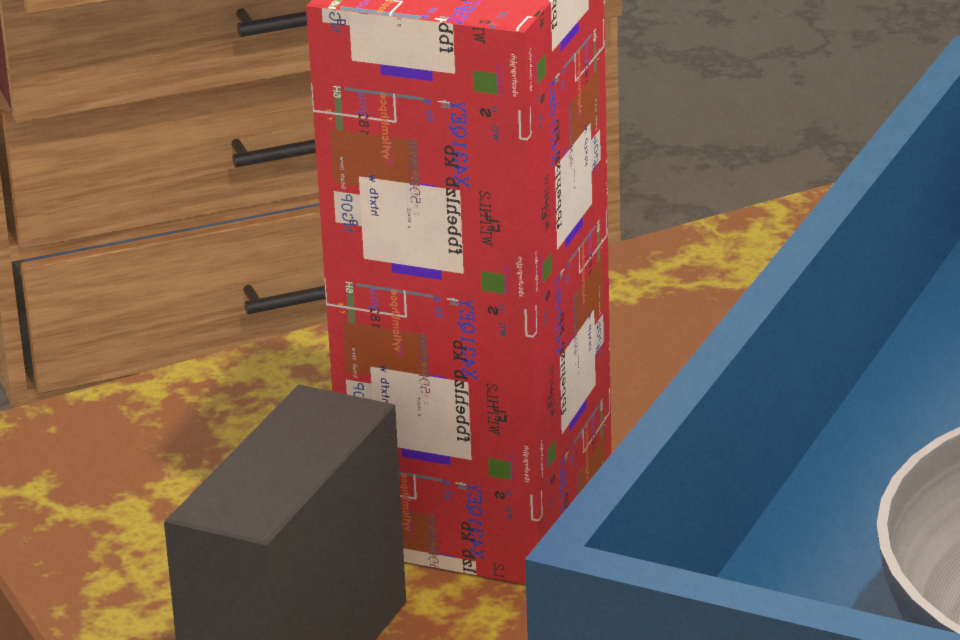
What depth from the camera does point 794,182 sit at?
8.908 ft

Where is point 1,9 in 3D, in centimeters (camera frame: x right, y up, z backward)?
(-34.8, 22.6, -219.4)

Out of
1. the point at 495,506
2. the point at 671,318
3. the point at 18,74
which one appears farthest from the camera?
the point at 18,74

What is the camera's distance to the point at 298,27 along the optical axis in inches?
89.69

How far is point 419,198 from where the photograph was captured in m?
0.894

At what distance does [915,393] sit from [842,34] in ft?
6.543

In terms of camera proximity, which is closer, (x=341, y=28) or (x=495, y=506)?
(x=341, y=28)

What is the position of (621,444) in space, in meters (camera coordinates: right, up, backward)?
(0.041, -0.036, -0.878)

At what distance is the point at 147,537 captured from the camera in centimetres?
98.1

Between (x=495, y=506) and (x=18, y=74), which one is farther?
(x=18, y=74)

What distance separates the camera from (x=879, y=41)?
117.28 inches

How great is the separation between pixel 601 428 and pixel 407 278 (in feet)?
0.354

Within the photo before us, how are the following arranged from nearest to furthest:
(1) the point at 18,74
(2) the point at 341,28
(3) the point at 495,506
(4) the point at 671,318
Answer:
1. (2) the point at 341,28
2. (3) the point at 495,506
3. (4) the point at 671,318
4. (1) the point at 18,74

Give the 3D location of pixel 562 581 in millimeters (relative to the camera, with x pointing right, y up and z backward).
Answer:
(23, -71, -825)

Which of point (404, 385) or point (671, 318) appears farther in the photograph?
point (671, 318)

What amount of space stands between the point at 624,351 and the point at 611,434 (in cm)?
5.7

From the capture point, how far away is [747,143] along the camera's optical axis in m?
2.788

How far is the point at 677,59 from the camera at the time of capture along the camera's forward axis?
2958 millimetres

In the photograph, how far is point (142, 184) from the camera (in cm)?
234.9

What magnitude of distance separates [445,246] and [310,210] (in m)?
1.525

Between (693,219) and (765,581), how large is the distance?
172.9 cm

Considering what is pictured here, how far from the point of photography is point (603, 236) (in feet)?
3.132

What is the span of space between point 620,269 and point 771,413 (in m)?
0.178
